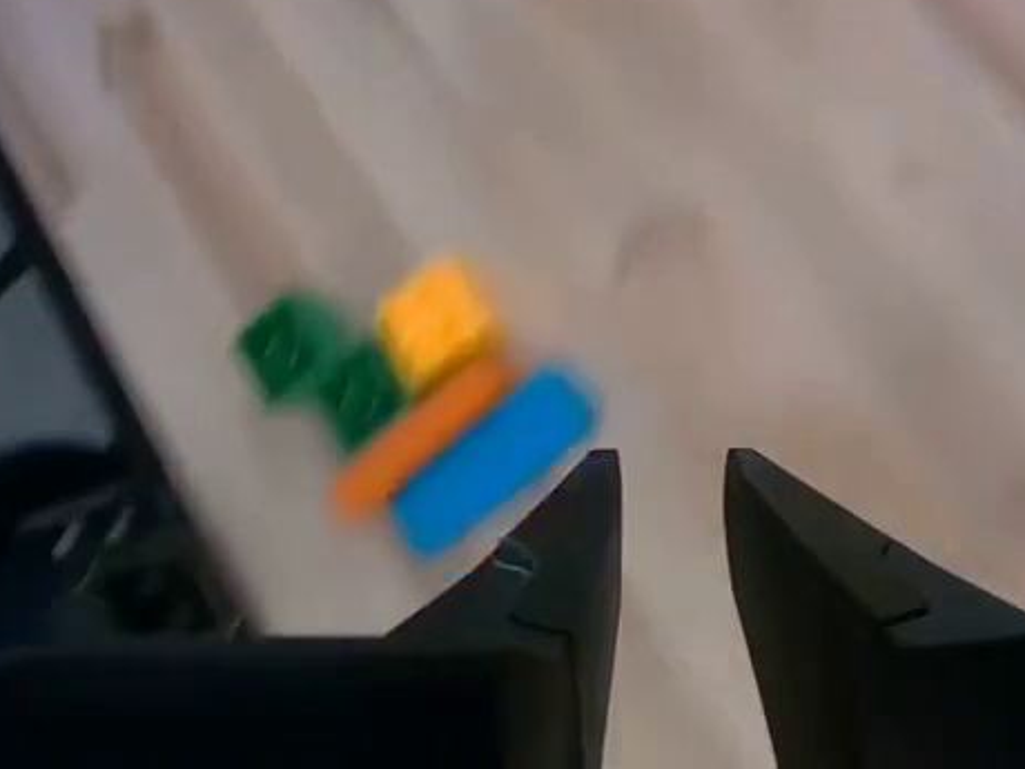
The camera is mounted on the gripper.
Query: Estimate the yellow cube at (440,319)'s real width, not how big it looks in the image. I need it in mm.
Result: To grasp the yellow cube at (440,319), the gripper must open about 38 millimeters.
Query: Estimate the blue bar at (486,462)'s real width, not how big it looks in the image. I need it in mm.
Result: To grasp the blue bar at (486,462), the gripper must open about 25 millimeters.
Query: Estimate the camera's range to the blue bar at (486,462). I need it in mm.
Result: Relative to the camera, the blue bar at (486,462) sits at a depth of 235 millimeters.
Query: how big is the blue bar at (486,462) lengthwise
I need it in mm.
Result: Physically, the blue bar at (486,462) is about 80 millimeters in length.
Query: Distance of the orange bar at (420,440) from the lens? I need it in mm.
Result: The orange bar at (420,440) is at a depth of 235 millimeters.
